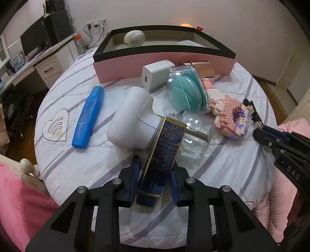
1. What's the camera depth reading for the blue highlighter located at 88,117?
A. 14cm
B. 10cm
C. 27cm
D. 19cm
A.
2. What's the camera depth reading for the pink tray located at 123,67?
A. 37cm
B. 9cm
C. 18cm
C.
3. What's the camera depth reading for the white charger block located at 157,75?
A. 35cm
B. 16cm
B.
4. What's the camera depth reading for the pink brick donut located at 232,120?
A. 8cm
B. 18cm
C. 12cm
C.
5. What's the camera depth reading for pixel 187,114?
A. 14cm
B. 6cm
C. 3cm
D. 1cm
A.
